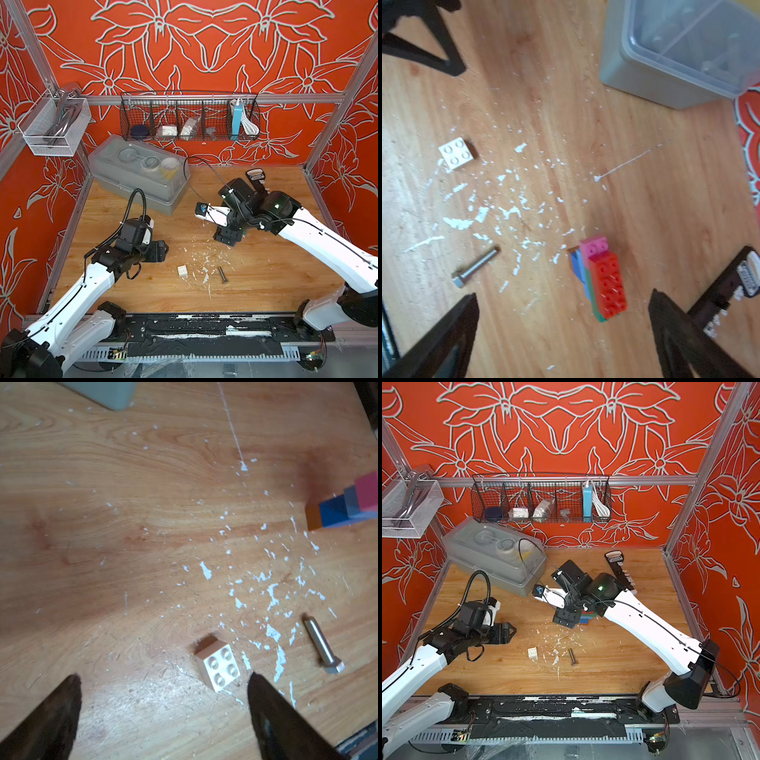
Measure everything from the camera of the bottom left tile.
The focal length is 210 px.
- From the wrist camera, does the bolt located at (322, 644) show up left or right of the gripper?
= right
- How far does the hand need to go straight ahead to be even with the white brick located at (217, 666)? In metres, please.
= 0.076
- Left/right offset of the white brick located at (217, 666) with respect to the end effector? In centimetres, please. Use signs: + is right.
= 5.3
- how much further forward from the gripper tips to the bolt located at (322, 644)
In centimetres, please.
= 12.8
